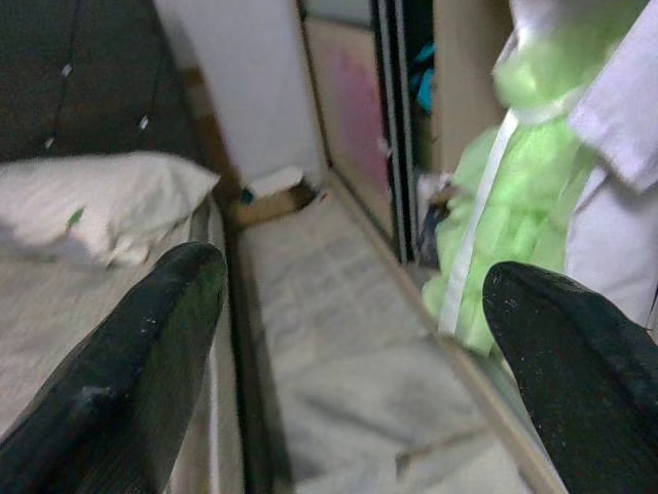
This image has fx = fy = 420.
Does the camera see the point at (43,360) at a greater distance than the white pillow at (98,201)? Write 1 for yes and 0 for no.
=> 0
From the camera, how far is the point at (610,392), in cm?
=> 6.1 centimeters
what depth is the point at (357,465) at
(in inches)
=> 32.9 inches
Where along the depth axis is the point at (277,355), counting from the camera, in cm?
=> 108.5 centimeters
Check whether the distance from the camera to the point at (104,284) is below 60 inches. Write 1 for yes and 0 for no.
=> 1
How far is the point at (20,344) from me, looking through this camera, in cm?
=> 71.2 centimeters
